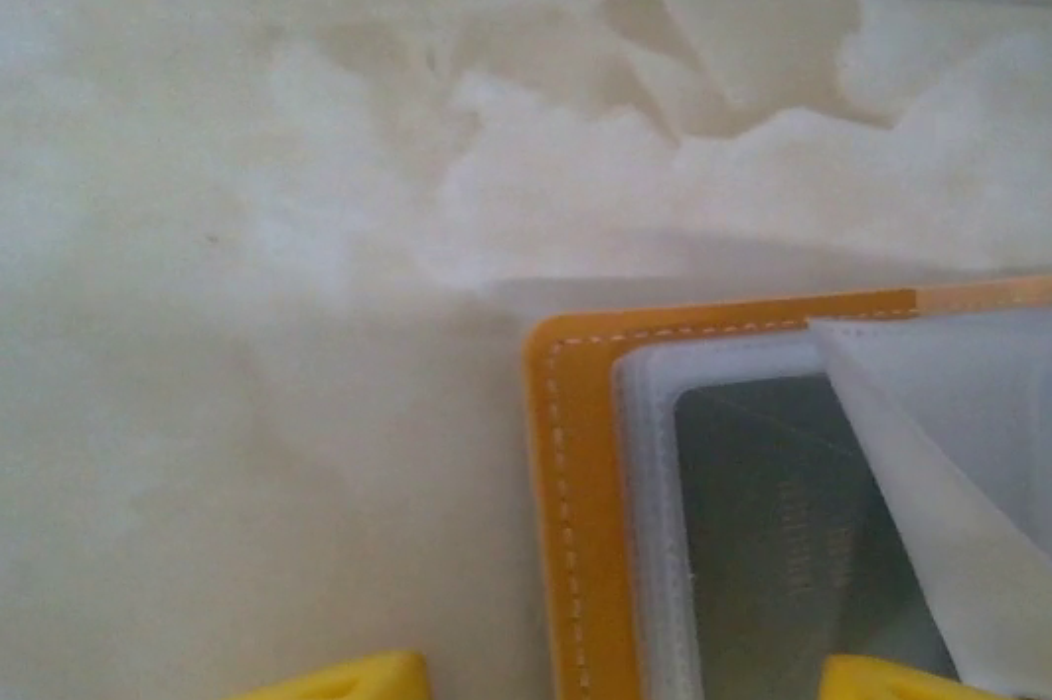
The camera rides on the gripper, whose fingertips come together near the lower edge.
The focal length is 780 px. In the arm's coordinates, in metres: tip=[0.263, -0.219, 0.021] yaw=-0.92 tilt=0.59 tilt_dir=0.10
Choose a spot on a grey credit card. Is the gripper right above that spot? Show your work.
Grey credit card: pixel (792, 551)
Spot straight below the gripper: (623, 690)
Gap right in the image ≈ 0.021 m
Gap up in the image ≈ 0.016 m
Image right, in the arm's axes = (cos(yaw), sin(yaw)) = (cos(-0.92), sin(-0.92)) = (0.606, -0.796)
Image up, in the arm's axes = (-sin(yaw), cos(yaw)) = (0.796, 0.606)
Move = gap right * image right + gap up * image up = 0.021 * (0.606, -0.796) + 0.016 * (0.796, 0.606) = (0.025, -0.007) m
Goal = tip + move = (0.263, -0.219) + (0.025, -0.007) = (0.288, -0.226) m
Length of the move = sqrt(0.025^2 + (-0.007)^2) = 0.026 m
Lined up (within 0.02 m)? 0.026 >= 0.02, so no
